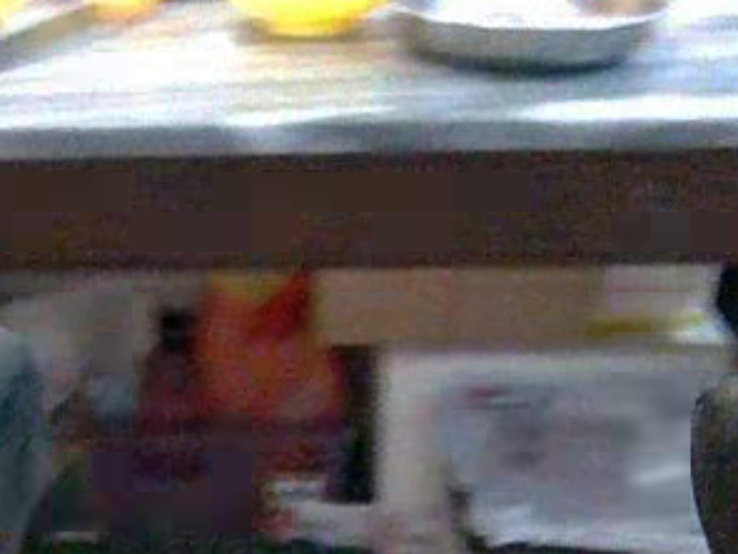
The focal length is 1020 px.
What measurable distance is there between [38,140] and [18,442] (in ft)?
1.332

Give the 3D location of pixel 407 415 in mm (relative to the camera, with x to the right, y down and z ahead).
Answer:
(40, 147, 1073)

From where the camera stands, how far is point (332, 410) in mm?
1126

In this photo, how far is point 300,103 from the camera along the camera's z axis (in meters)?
0.495

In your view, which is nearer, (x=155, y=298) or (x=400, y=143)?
(x=400, y=143)

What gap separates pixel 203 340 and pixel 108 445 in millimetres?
158

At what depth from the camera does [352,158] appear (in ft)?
1.614

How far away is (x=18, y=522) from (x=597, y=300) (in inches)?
40.38

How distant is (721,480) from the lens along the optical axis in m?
0.097

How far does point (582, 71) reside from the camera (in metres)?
0.545

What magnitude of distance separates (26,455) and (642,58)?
52.4cm

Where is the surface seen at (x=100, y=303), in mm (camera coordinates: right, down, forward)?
(-316, 31, 1182)

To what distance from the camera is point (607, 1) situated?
2.005 ft

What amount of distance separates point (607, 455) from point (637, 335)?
0.184 metres

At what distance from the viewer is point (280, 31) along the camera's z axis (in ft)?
1.968

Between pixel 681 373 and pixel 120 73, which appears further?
pixel 681 373

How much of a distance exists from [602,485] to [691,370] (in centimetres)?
21.0

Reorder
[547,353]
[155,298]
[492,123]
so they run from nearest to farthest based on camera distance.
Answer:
1. [492,123]
2. [547,353]
3. [155,298]

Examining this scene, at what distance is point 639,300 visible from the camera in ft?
3.645

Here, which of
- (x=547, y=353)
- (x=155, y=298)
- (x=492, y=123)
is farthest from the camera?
(x=155, y=298)

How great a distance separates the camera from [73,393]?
3.702 ft

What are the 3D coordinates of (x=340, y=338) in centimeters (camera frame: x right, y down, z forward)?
(-3.1, 6.5, 106.7)

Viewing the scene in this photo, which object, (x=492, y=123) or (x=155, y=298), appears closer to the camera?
(x=492, y=123)
